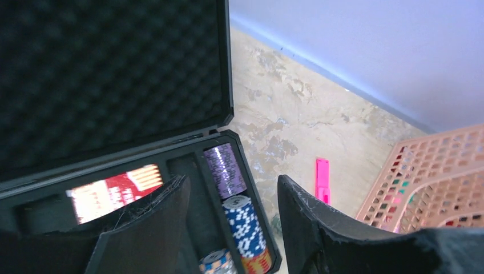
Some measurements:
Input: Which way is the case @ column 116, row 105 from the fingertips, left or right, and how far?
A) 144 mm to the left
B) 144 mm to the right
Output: A
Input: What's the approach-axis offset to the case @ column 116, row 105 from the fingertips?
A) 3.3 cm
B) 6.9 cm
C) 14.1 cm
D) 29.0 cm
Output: C
